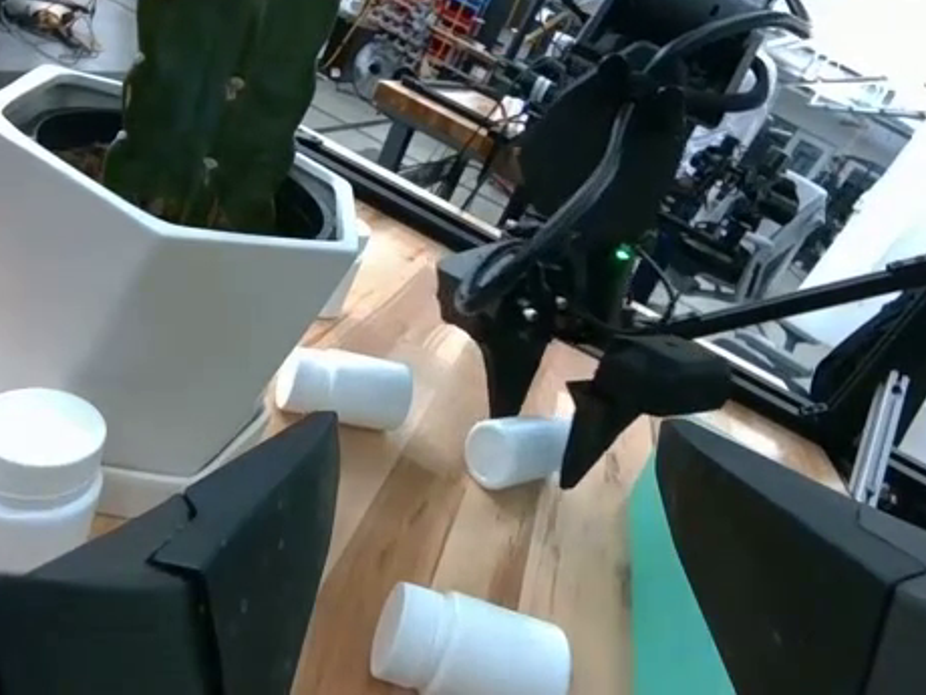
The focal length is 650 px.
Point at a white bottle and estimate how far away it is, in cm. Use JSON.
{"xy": [27, 480], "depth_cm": 18.6}
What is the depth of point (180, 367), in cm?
22.6
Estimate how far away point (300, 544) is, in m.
0.09
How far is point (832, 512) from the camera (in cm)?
7.2
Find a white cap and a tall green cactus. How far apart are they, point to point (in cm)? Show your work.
White cap: pixel (35, 426), depth: about 19.4 cm
Tall green cactus: pixel (232, 23), depth: about 20.2 cm
Offset across the image: about 13.7 cm
Depth offset = 20.2 - 19.4 = 0.8 cm
Distance = sqrt(offset across the image^2 + depth offset^2) = sqrt(13.7^2 + 0.8^2) = 13.7 cm
